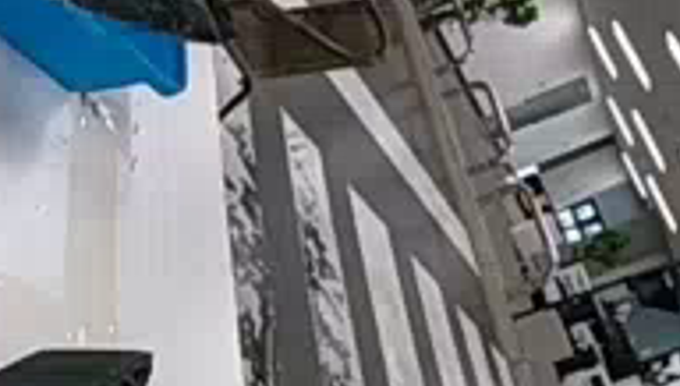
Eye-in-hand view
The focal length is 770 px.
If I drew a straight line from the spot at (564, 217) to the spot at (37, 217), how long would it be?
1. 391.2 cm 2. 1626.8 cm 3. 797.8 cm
3. 797.8 cm
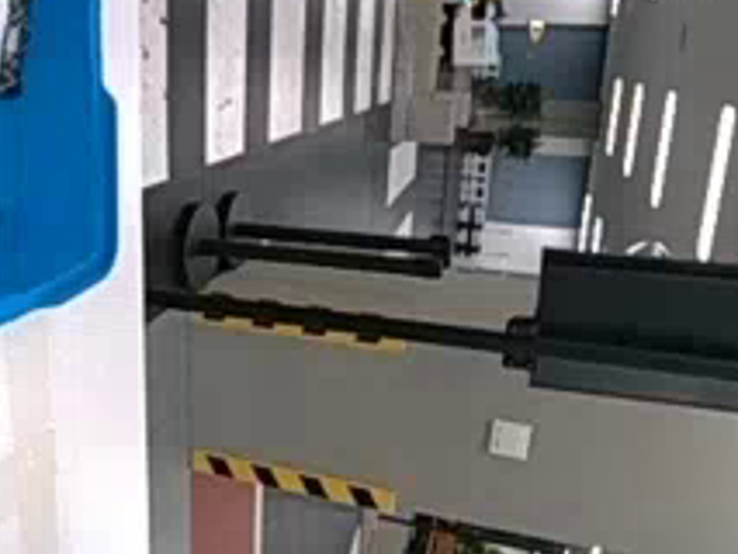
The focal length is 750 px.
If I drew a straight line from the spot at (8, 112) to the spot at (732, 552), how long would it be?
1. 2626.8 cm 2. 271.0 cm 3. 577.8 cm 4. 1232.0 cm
2. 271.0 cm
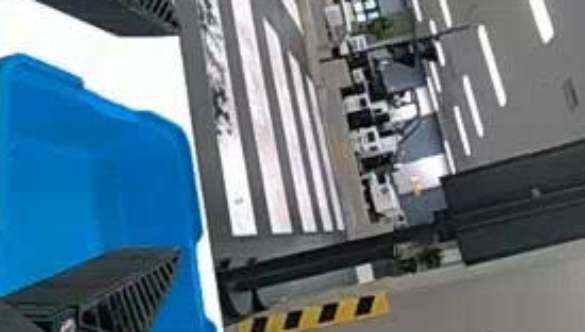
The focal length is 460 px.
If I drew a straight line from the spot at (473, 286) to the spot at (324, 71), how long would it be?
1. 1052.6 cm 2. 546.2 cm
2. 546.2 cm
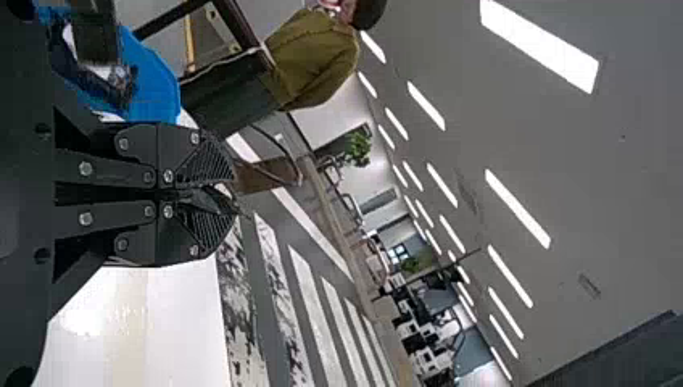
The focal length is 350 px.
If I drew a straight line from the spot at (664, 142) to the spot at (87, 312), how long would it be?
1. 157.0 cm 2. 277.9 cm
2. 277.9 cm
